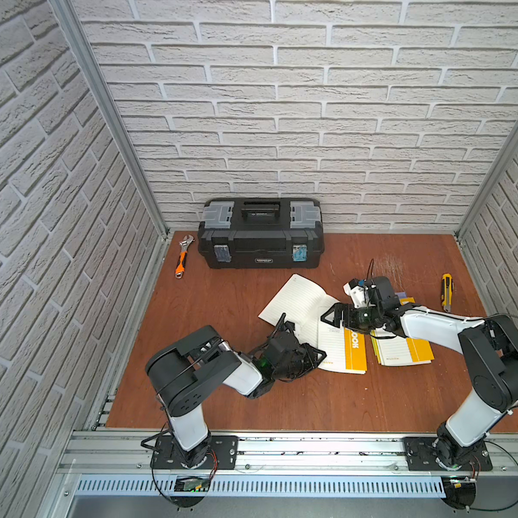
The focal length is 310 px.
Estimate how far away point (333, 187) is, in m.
1.121
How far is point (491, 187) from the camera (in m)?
1.062
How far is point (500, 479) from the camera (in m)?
0.728
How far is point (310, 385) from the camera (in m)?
0.865
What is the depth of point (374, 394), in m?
0.850
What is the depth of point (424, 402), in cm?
83.8
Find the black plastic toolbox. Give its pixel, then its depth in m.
(234, 232), 0.980 m
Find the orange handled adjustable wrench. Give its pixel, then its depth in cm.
(181, 264), 110.9 cm
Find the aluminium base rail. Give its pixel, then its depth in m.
(277, 475), 0.731 m
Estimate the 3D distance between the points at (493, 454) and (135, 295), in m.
1.143
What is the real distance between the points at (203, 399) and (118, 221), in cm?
70.4
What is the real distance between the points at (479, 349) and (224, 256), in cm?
76.3
